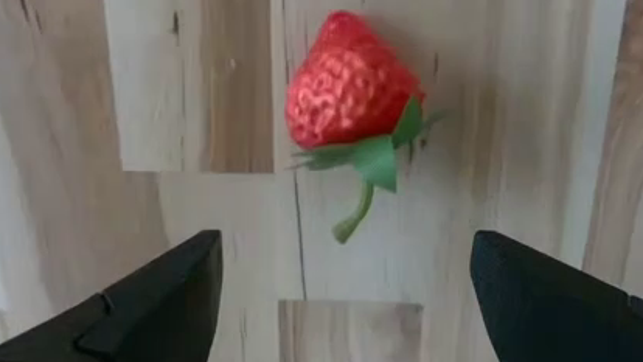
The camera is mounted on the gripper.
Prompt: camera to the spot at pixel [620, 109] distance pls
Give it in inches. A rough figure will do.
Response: 5 in

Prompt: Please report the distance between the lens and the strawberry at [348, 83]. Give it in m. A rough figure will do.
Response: 0.11 m

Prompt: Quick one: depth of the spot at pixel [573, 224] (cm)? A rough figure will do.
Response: 14 cm

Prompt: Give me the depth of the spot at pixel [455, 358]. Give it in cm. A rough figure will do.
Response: 16 cm

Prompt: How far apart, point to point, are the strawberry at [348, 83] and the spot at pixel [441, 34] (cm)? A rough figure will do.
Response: 4 cm

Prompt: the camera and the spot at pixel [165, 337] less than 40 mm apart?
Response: No

